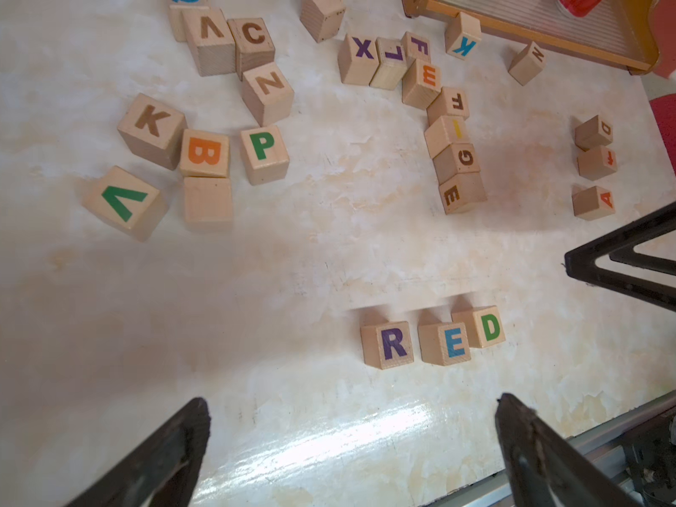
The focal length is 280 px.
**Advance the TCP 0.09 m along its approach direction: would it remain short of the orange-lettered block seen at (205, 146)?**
yes

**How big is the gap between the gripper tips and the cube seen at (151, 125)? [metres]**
0.204 m

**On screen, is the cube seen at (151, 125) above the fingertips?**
yes

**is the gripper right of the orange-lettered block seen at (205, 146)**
yes

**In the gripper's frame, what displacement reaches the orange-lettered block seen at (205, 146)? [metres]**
0.099 m left, 0.058 m up, 0.143 m forward

